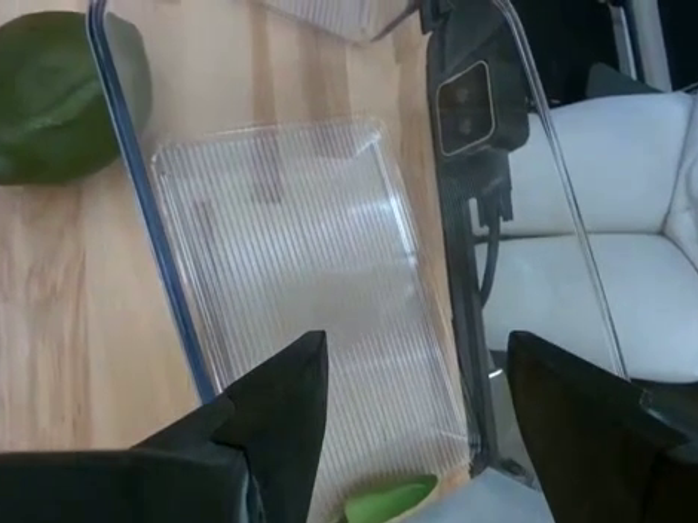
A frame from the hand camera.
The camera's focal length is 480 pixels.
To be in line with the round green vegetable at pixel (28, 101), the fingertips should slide 13.0 cm to the left.
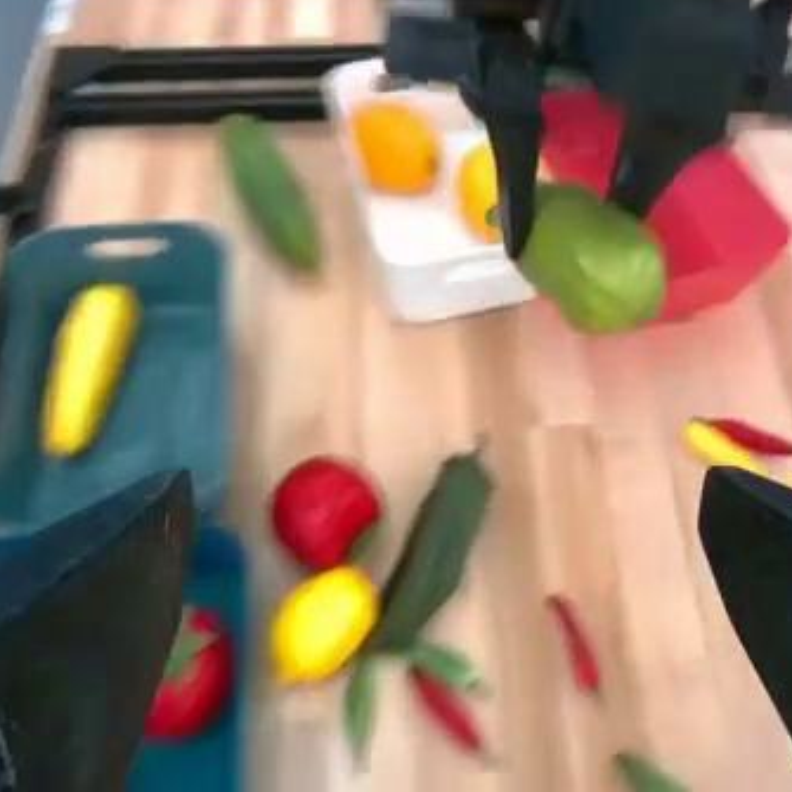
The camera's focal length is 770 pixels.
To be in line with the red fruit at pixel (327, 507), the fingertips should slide 4.0 cm to the left.
